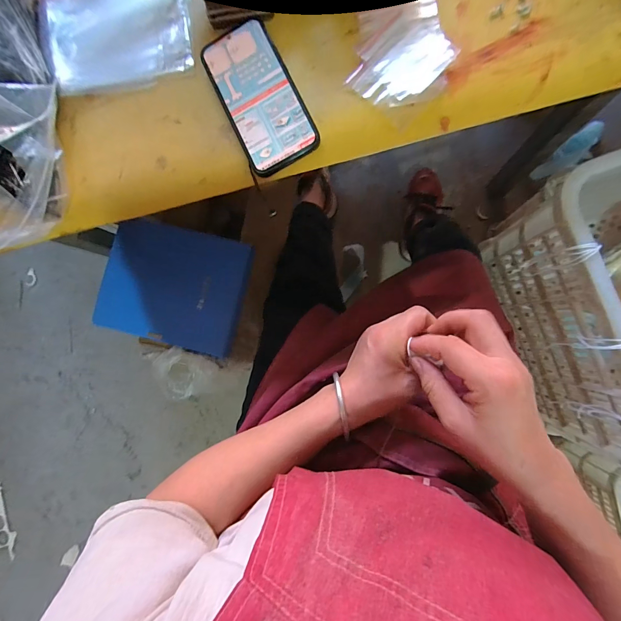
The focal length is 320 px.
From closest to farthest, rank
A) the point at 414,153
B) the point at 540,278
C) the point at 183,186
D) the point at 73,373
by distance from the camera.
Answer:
the point at 183,186 → the point at 540,278 → the point at 414,153 → the point at 73,373

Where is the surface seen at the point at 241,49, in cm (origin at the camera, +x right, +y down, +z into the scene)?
(-7.4, -28.0, 34.7)

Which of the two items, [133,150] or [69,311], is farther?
[69,311]

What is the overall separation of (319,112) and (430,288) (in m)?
0.298

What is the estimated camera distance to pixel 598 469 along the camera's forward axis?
0.691 m

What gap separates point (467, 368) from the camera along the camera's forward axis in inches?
9.83

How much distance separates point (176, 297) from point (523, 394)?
68.4cm

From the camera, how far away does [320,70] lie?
1.122 ft

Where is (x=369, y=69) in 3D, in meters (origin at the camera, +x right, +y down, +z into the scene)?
(0.061, -0.246, 0.330)

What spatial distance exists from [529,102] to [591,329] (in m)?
0.282

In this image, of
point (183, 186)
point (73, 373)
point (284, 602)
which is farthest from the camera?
point (73, 373)

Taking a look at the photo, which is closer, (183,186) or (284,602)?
(284,602)

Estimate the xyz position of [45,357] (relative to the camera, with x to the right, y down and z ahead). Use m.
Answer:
(-1.006, 0.177, 1.225)

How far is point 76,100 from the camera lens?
15.00 inches

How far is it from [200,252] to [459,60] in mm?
617

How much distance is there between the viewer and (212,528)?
0.997ft

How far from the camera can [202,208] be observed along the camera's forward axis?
795mm

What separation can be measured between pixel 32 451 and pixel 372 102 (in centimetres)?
155.8

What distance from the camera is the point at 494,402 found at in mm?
237

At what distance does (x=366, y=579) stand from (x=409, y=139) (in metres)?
0.373

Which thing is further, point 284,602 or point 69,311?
point 69,311

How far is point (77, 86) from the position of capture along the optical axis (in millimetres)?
387

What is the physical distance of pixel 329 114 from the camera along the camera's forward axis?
0.333 metres
